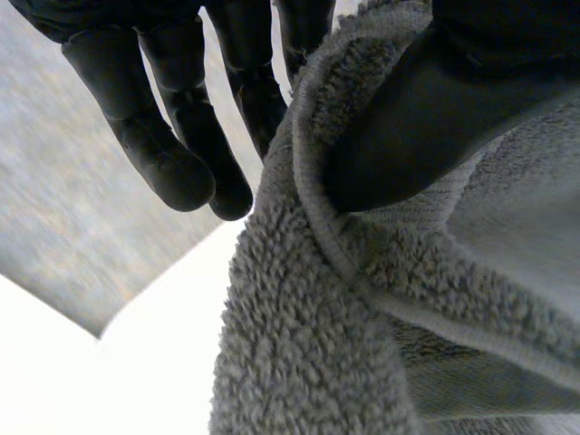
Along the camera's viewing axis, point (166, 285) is 0.599 metres out.
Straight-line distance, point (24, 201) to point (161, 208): 0.190 metres.
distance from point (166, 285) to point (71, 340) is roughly 0.162 metres
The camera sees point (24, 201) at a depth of 0.516 metres.
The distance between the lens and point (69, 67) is 0.484 metres.
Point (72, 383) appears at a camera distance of 0.490 metres.
